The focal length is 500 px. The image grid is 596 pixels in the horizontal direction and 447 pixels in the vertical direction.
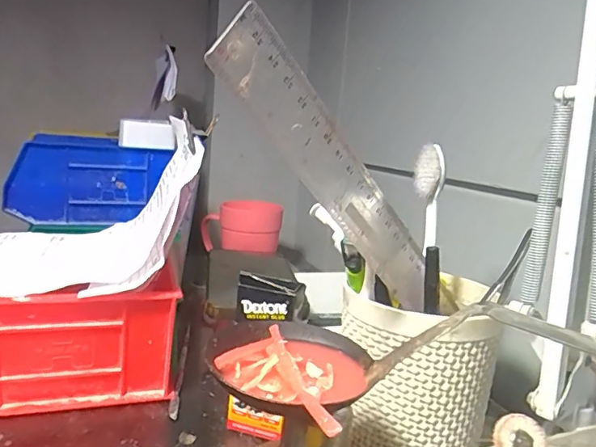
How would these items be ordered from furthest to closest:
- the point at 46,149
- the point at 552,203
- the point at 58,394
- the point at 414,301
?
the point at 46,149 > the point at 552,203 > the point at 58,394 > the point at 414,301

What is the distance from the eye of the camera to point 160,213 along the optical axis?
1.293 ft

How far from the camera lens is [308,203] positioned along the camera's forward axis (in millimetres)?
763

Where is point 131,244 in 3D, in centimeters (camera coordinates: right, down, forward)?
(-13.6, 1.7, 41.2)

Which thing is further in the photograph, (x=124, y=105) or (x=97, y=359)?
(x=124, y=105)

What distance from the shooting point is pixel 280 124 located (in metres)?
0.19

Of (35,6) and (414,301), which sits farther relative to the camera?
(35,6)

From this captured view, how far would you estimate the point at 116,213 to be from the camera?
0.52 meters

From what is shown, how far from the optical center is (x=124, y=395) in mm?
362

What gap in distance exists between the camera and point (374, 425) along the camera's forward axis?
0.29 metres

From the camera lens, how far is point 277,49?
6.99 inches

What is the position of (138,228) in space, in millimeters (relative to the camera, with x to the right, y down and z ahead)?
(-129, 4, 407)

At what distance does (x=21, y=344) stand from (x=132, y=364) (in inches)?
2.82

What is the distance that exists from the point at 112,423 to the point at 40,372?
5.9 cm

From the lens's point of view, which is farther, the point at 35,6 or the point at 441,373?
the point at 35,6

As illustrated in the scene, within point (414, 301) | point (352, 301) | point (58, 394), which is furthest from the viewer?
point (58, 394)

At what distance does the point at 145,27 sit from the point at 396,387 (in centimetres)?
66.9

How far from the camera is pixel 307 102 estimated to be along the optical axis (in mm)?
194

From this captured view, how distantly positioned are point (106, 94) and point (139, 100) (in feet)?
0.17

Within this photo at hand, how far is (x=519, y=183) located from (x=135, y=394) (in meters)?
0.33

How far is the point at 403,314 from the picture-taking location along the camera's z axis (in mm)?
271

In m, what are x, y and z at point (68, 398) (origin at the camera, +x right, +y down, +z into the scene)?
(-0.159, 0.120, 0.349)

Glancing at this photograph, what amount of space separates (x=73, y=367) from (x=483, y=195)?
369 millimetres
